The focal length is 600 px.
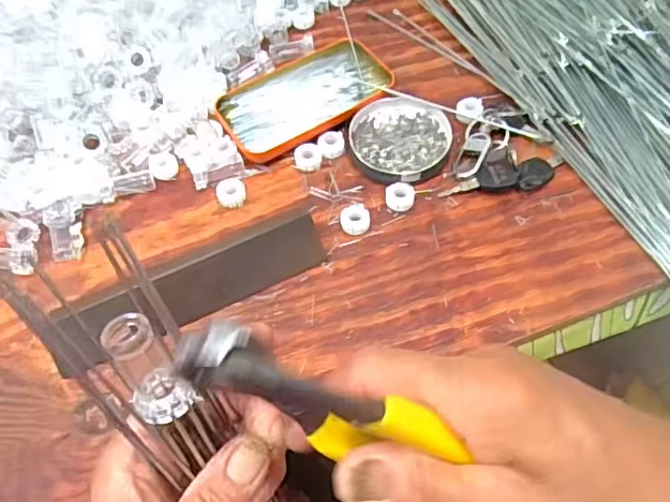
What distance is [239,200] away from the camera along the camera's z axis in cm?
46.7

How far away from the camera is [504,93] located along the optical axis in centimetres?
50.9

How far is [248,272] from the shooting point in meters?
0.430

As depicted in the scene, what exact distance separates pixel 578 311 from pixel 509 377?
0.794 feet

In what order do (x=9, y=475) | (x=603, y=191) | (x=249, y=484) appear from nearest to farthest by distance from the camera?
(x=249, y=484), (x=9, y=475), (x=603, y=191)

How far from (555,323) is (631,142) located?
16.6cm

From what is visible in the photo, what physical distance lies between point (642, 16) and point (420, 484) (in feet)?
1.488

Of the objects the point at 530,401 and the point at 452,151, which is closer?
the point at 530,401

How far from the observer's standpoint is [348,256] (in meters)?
0.439

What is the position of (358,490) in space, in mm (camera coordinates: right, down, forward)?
(8, 79, 197)

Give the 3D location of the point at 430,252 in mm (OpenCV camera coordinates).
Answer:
(70, 1, 437)

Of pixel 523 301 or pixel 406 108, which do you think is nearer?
pixel 523 301

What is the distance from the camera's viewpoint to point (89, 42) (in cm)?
51.9

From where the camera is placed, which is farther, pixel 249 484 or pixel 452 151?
pixel 452 151

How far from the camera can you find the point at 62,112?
1.613ft

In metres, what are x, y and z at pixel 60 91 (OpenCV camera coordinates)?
(-0.222, -0.129, 0.490)

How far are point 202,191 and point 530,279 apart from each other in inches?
10.18

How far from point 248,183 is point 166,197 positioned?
0.065 metres

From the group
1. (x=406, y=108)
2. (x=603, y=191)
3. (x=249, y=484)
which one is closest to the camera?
(x=249, y=484)

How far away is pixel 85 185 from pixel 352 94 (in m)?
0.231

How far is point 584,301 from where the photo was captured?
0.412 meters

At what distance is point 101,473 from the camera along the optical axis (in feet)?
0.791

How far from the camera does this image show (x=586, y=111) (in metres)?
0.481
